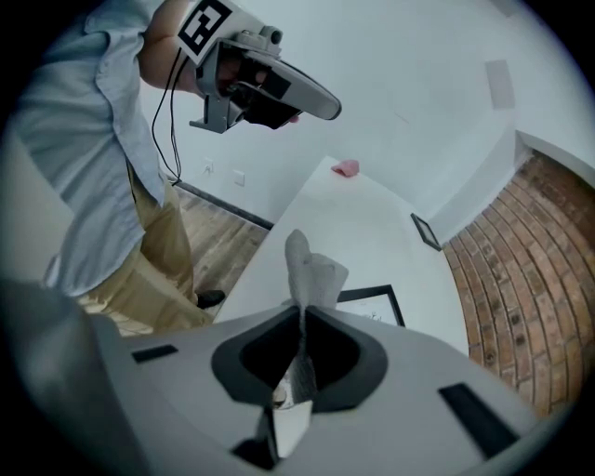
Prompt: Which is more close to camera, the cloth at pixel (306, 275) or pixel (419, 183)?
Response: The cloth at pixel (306, 275) is closest.

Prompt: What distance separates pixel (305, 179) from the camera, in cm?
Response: It's roughly 77.9 centimeters from the lens.

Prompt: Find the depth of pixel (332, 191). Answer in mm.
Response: About 358 millimeters from the camera.

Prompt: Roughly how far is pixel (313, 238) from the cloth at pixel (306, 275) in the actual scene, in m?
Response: That's roughly 0.113 meters.

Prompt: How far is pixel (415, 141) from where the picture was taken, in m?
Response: The camera is 0.463 meters from pixel (415, 141).

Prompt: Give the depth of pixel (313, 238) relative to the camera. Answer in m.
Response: 0.231 meters from the camera.

